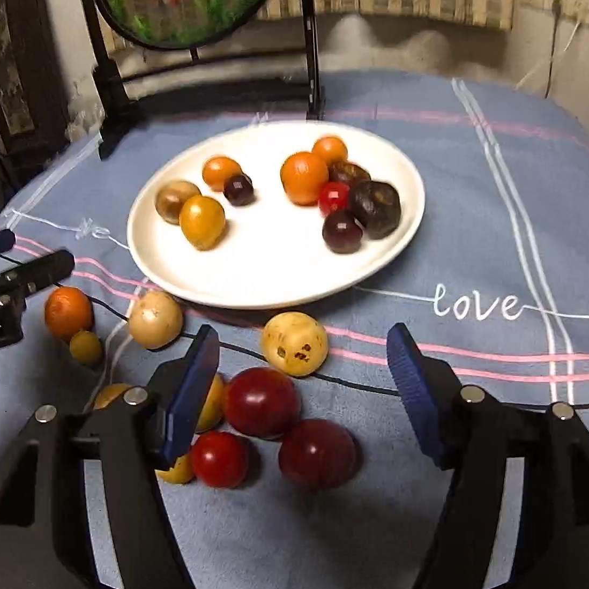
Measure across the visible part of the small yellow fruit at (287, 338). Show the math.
Physical size ≈ 3.8 cm
Opposite edges: (266, 324), (322, 362)
Size in the image = sqrt((322 - 266)^2 + (362 - 324)^2) = 68 px
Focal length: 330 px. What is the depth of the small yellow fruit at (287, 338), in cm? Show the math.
Distance from the camera = focal length * physical size / size in the image = 330 * 3.8 / 68 = 18.4 cm
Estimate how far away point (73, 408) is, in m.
0.175
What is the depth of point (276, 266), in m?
0.249
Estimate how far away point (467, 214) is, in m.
0.263
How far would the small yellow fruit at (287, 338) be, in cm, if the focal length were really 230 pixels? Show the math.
Distance from the camera = focal length * physical size / size in the image = 230 * 3.8 / 68 = 12.9 cm
